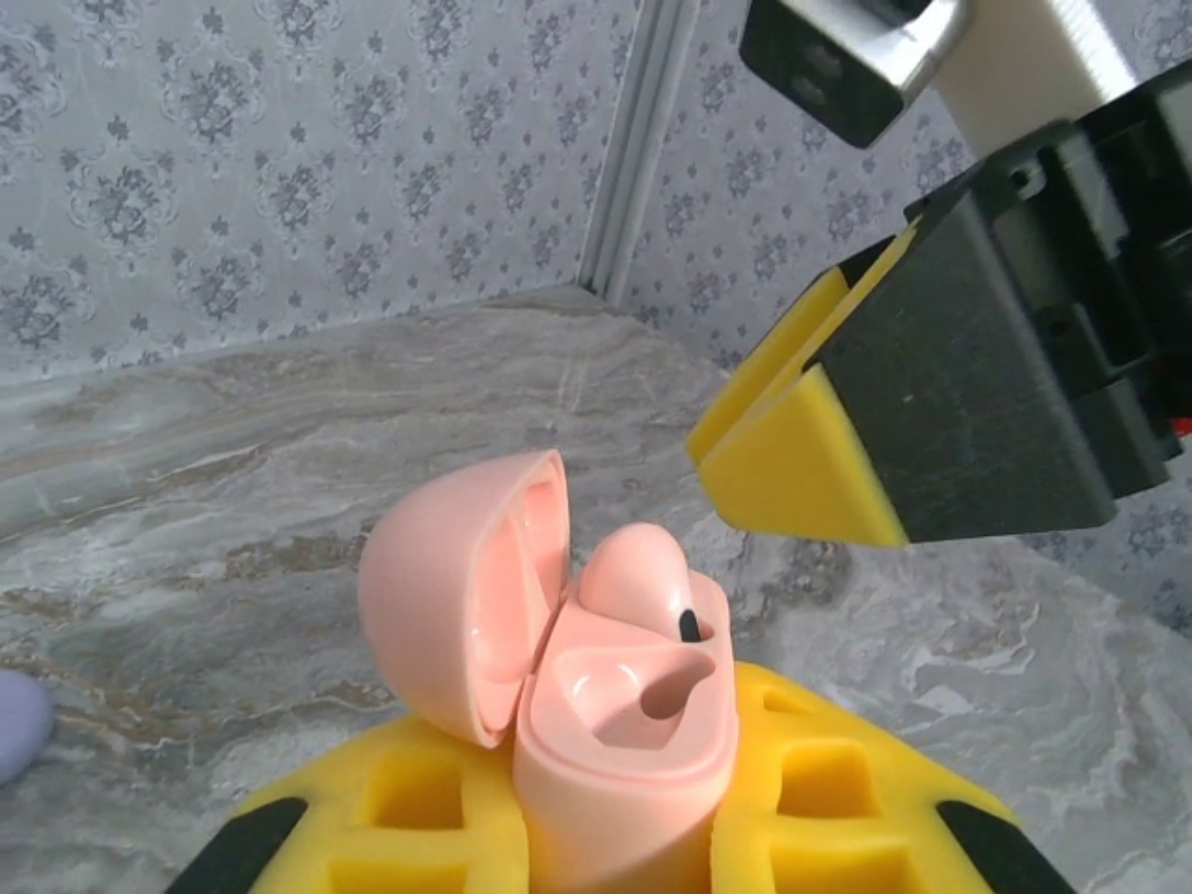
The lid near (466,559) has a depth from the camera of 6.6 centimeters.
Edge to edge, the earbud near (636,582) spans 1.2 centimeters.
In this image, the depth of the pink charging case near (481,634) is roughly 7.0 centimeters.
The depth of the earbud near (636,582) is 8.3 centimeters.
